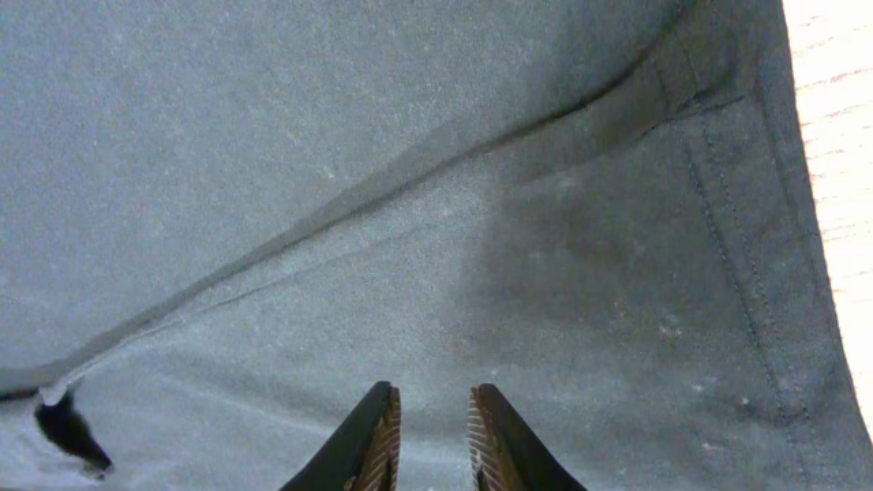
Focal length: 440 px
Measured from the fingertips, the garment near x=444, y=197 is 0.079 meters away.
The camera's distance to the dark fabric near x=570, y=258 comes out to 0.151 meters.
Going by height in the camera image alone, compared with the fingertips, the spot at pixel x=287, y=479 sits lower.
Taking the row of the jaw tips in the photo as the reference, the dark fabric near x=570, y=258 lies above it.
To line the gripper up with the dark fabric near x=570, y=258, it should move 0.047 meters right and 0.004 meters up.
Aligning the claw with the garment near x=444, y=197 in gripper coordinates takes 0.004 meters right and 0.022 meters up.
